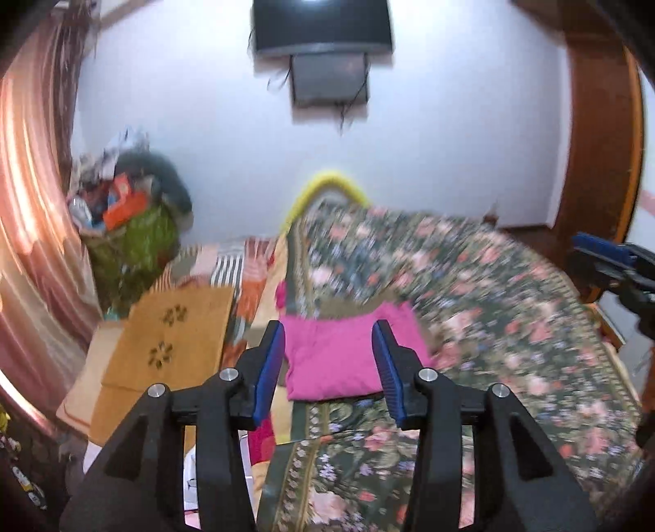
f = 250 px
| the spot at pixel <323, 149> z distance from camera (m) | 1.30 |
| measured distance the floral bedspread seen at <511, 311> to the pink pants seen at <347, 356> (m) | 0.34 |
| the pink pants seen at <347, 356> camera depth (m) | 0.40 |
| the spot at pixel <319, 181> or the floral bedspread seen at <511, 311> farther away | spot at pixel <319, 181> |
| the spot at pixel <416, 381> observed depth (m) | 0.08 |
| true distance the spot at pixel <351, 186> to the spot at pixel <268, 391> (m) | 1.43 |
